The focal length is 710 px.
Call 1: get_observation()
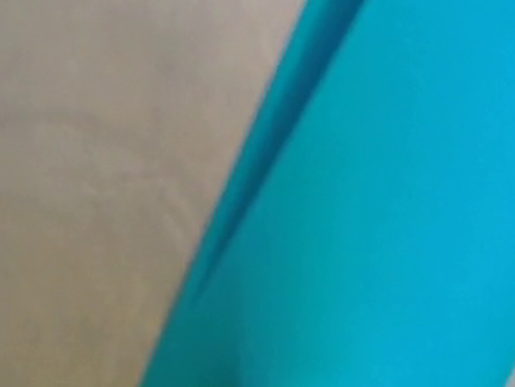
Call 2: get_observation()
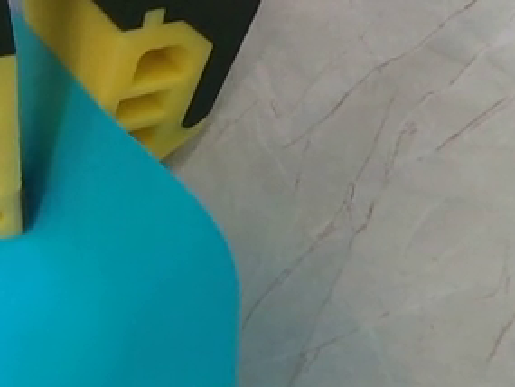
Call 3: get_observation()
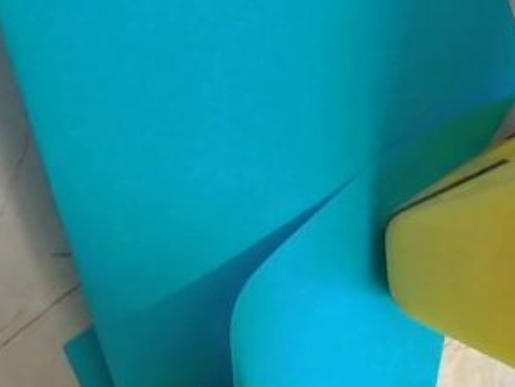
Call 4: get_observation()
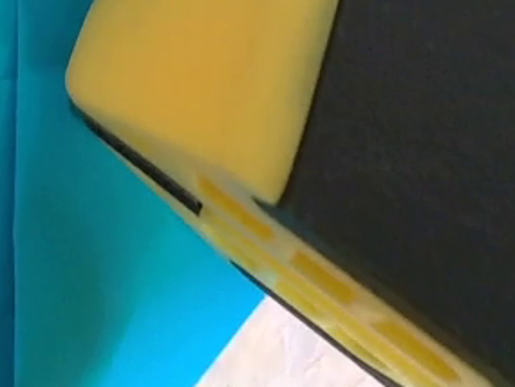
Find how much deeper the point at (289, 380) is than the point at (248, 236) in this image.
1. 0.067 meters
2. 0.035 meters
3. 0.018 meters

1

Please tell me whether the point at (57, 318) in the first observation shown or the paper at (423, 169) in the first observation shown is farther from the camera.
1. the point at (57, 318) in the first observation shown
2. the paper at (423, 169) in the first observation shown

2

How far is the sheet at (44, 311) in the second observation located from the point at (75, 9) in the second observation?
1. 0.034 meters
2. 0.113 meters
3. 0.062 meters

3

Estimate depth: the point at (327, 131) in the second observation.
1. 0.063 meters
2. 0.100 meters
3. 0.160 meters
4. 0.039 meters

3

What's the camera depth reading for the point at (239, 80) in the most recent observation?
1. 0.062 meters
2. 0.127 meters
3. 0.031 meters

1

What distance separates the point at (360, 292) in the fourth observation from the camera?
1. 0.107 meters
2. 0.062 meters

2

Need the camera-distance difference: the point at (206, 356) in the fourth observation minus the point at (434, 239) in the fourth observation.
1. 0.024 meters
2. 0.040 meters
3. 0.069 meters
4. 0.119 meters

3

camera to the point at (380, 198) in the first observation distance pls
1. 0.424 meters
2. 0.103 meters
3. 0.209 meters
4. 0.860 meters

2

